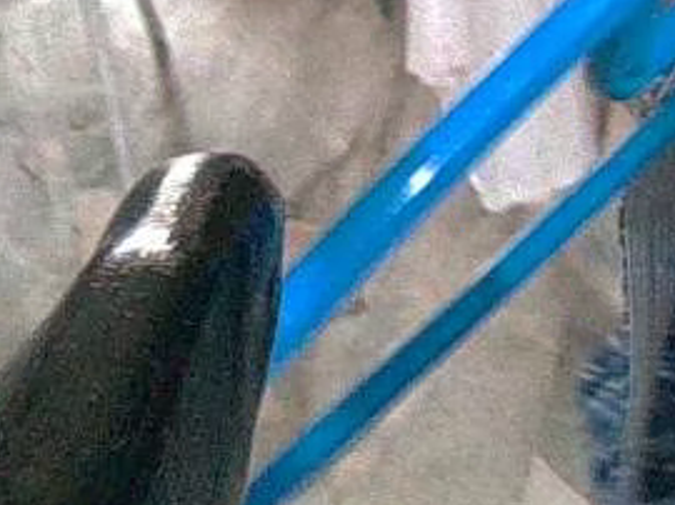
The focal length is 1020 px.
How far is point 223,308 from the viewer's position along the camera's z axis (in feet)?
0.264

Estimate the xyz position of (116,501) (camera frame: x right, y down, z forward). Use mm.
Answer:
(-13, 14, 63)

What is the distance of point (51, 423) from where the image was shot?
6.6 cm

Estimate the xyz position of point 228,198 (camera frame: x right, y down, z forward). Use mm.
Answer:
(-9, -5, 90)

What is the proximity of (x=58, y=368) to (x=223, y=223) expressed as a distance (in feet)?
0.071

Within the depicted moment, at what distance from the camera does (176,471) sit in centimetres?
6.9

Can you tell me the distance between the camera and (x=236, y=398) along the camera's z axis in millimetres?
85

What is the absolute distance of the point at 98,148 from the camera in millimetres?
1340

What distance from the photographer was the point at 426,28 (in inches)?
40.23

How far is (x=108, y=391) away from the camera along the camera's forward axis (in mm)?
68

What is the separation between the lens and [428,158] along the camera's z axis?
144 mm

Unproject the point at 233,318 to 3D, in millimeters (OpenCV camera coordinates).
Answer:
(-8, 5, 83)

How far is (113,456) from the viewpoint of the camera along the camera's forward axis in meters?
0.064
